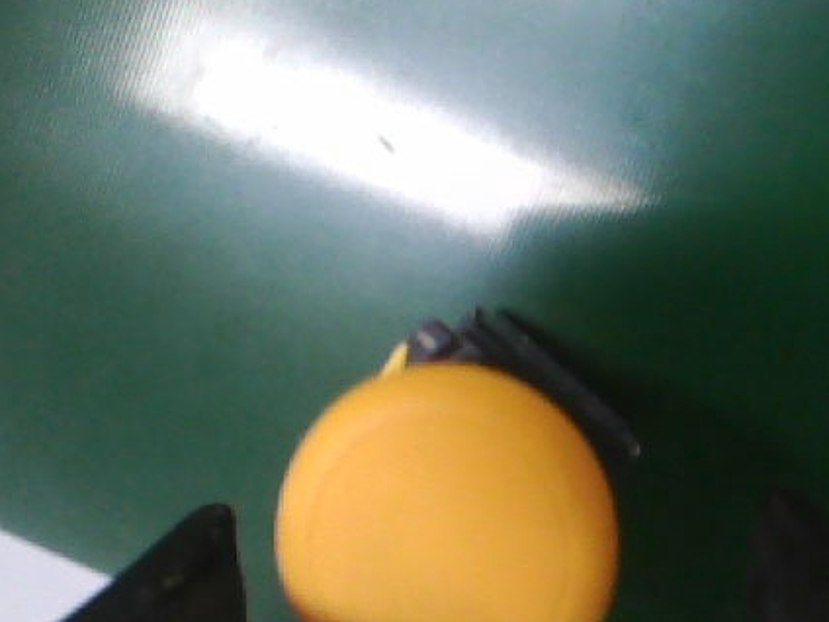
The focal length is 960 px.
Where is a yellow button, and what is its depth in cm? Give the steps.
Pixel: (446, 529)
Opposite edges: (294, 461), (602, 615)
Size in pixels = sqrt((602 - 294)^2 + (615 - 461)^2) = 344 px
Physical size ≈ 3.9 cm
Distance = focal length * physical size / size in pixels = 960 * 3.9 / 344 = 10.9 cm
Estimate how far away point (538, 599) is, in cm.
10.5
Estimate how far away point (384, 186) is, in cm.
17.8
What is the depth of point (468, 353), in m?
0.167
